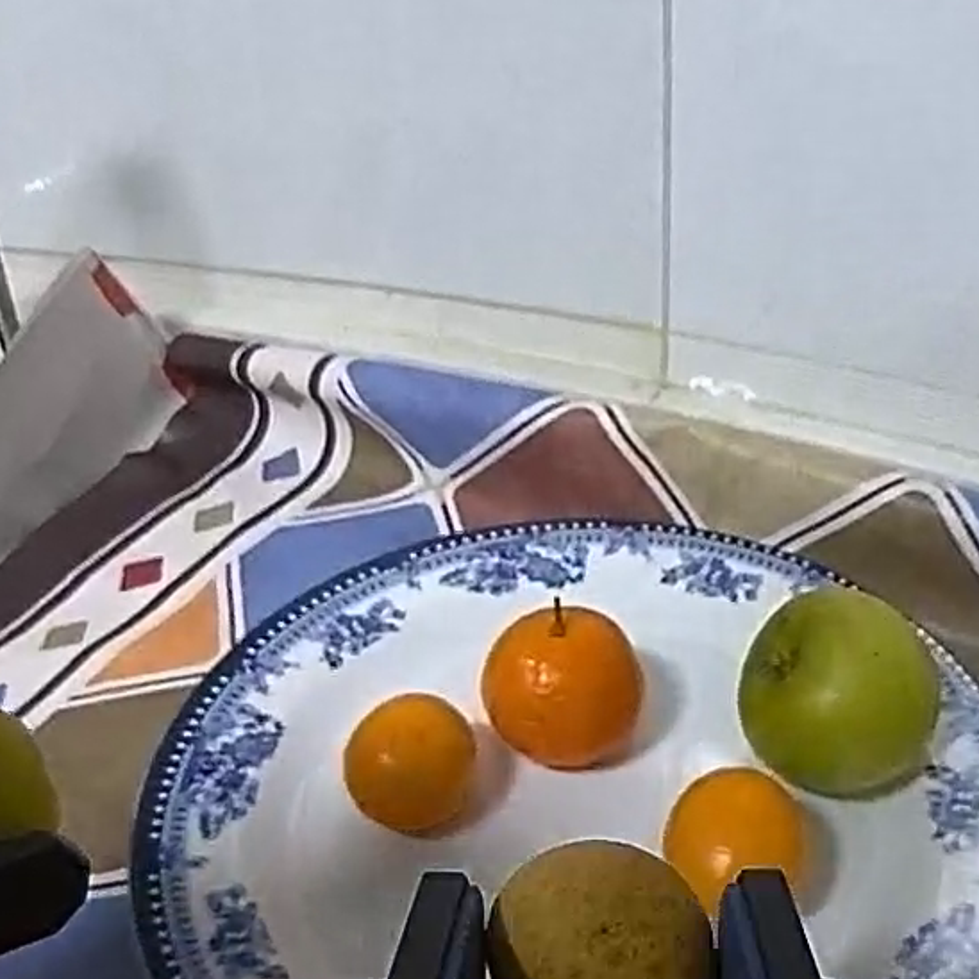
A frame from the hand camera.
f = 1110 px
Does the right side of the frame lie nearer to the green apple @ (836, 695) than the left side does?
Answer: yes
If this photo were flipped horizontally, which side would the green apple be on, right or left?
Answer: left
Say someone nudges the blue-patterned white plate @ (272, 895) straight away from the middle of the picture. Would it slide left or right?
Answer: left
